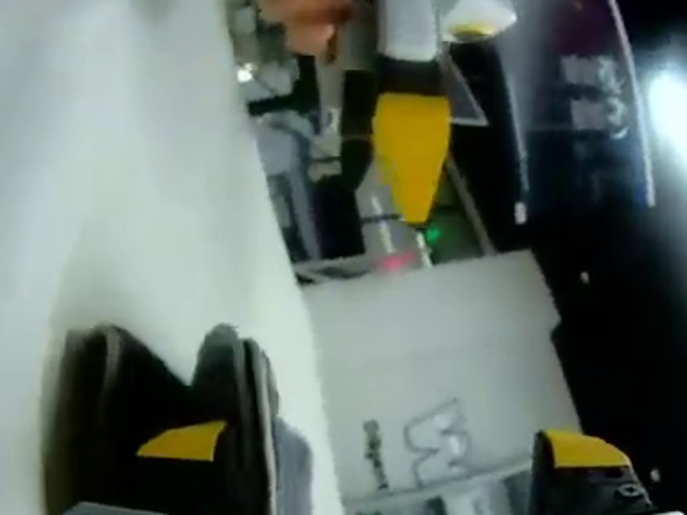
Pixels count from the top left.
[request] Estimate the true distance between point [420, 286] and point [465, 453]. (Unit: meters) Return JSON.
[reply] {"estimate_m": 1.34}
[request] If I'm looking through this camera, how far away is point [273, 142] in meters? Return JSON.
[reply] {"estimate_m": 2.25}
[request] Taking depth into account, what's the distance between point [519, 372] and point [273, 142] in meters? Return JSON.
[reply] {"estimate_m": 2.45}
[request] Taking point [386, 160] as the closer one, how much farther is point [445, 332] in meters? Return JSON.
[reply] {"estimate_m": 2.67}
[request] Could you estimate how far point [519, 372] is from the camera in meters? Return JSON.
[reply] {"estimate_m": 2.66}
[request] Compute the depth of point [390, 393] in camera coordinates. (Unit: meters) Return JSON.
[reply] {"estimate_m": 2.65}
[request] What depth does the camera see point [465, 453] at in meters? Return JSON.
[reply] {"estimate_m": 2.41}
